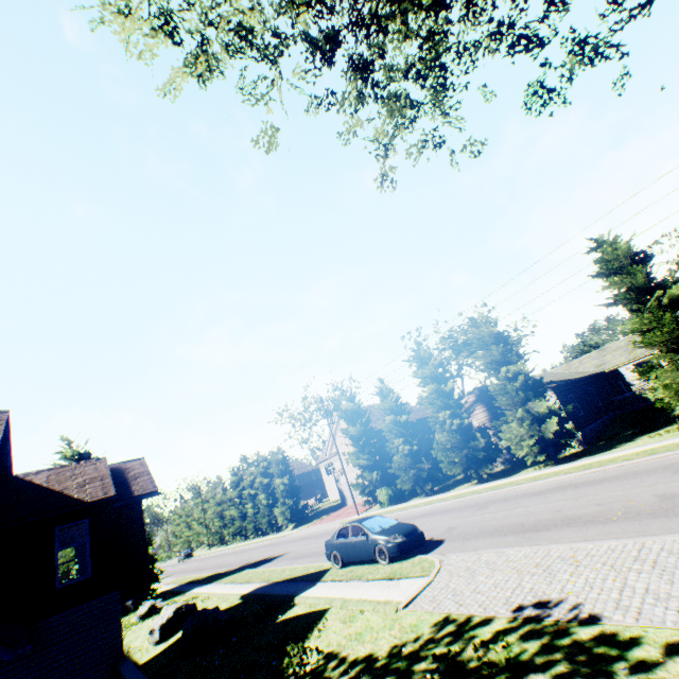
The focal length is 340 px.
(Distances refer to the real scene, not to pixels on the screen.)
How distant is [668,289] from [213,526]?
7614cm

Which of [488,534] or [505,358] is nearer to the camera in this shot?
[488,534]

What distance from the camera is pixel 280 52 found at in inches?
367

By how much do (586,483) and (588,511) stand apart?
14.4 ft

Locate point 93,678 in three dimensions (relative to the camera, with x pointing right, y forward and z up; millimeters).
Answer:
(-8466, 11703, -11685)

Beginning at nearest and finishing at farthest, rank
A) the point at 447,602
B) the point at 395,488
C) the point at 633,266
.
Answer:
the point at 447,602, the point at 633,266, the point at 395,488

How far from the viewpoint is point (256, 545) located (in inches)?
1617

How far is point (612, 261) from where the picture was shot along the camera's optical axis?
18328mm

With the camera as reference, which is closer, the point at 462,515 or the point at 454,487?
the point at 462,515

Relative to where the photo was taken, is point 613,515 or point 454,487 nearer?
point 613,515

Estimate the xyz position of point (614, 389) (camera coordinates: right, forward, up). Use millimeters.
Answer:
(26837, 33094, -4912)

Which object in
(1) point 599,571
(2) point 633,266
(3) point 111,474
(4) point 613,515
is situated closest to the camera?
(1) point 599,571

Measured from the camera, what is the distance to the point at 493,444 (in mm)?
25312

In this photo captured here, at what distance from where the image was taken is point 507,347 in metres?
22.9

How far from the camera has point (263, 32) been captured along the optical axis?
10367 millimetres

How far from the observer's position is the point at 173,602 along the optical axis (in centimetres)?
2241

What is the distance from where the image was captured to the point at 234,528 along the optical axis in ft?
181

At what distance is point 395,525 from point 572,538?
6.59m

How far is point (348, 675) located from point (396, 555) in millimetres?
6329

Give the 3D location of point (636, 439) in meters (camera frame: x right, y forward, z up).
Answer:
(17.09, 19.56, -5.78)

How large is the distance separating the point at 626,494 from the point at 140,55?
828 inches

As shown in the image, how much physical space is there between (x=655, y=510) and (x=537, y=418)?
13.0 metres

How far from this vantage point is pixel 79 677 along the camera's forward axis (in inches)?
454
